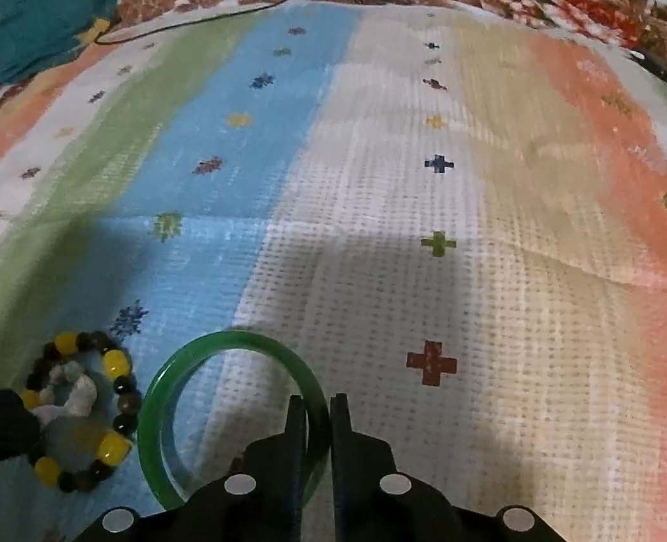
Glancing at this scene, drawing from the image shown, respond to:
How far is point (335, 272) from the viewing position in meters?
0.18

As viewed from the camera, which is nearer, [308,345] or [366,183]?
[308,345]

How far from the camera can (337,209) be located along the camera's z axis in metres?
0.20

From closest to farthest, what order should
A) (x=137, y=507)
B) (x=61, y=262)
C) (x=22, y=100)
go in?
(x=137, y=507), (x=61, y=262), (x=22, y=100)

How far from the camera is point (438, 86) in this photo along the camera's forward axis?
0.28 metres

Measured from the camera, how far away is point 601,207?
0.20m

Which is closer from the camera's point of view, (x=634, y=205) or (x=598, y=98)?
(x=634, y=205)

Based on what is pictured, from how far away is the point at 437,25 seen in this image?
378 millimetres

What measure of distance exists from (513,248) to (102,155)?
29.1cm

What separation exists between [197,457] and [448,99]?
0.28 meters

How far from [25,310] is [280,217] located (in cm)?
16.2

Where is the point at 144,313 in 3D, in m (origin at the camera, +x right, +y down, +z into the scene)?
(-0.090, 0.019, 0.173)

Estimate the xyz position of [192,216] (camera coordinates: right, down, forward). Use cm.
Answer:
(-7.8, -3.1, 20.7)

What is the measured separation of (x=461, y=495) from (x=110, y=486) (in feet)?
0.46

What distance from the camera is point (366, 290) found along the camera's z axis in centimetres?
16.9

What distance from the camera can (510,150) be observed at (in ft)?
0.75

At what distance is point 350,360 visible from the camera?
0.15 meters

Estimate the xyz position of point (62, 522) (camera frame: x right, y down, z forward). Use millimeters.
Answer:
(-118, 104, 113)

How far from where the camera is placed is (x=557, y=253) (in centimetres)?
17.5

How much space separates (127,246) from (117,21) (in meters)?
0.63

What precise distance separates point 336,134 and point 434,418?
181 millimetres

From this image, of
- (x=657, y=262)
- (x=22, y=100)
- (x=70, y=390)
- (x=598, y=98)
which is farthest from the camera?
(x=22, y=100)
